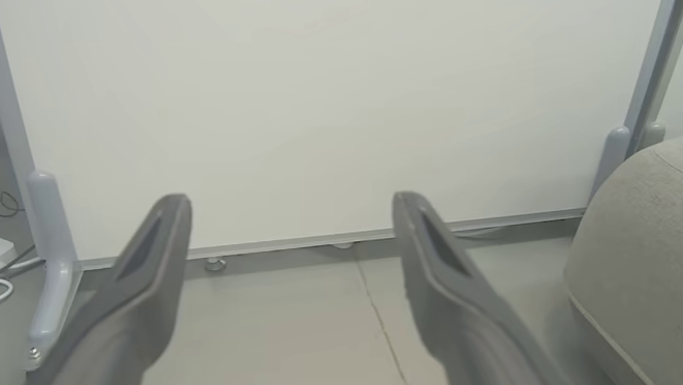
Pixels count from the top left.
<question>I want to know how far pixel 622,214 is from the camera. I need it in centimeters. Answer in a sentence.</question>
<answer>Pixel 622,214 lies at roughly 61.1 centimeters from the camera.</answer>
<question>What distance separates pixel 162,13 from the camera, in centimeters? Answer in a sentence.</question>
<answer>Relative to the camera, pixel 162,13 sits at a depth of 59.9 centimeters.</answer>
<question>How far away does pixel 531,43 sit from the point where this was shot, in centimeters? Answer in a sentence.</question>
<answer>Looking through the camera, pixel 531,43 is about 76.9 centimeters away.</answer>
